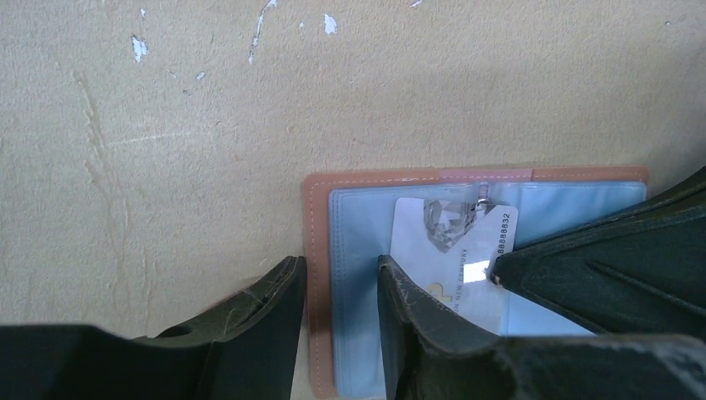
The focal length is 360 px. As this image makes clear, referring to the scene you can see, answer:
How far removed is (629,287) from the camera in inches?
5.29

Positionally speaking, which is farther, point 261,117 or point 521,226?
point 521,226

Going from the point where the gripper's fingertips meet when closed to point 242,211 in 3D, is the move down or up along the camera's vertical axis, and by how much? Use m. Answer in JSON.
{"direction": "up", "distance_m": 0.022}

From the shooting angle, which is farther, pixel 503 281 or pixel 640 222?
pixel 503 281

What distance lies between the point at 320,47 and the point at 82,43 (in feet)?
0.281

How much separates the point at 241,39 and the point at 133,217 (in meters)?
0.081

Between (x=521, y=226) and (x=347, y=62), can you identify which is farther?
(x=521, y=226)

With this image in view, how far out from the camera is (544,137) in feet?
0.529

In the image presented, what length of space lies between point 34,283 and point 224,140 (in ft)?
0.309

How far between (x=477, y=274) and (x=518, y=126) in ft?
0.228

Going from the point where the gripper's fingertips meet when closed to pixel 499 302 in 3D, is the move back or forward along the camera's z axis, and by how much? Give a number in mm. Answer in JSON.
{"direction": "forward", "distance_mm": 21}

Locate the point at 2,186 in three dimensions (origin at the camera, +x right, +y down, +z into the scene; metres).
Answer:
(-0.133, -0.006, 0.132)

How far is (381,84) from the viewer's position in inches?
5.75

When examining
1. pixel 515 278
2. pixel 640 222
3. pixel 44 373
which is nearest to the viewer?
pixel 44 373

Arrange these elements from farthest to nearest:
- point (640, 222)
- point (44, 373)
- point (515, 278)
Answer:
point (515, 278), point (640, 222), point (44, 373)

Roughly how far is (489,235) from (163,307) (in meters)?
0.145

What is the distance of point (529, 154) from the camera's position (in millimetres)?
162

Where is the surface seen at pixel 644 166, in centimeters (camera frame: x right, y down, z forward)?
(13.9, -1.8, 17.2)

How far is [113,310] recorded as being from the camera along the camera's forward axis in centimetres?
14.7

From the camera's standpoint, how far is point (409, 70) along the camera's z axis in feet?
0.481

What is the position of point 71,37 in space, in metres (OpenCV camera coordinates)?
(-0.103, -0.059, 0.126)

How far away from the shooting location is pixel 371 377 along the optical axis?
0.167m

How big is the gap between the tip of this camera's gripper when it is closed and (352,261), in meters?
0.010

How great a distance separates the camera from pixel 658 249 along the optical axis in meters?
0.130

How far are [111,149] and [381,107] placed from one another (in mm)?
106

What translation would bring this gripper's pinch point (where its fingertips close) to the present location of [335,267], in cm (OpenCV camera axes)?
(-0.2, 0.3, 0.8)

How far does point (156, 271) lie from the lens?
5.76 inches
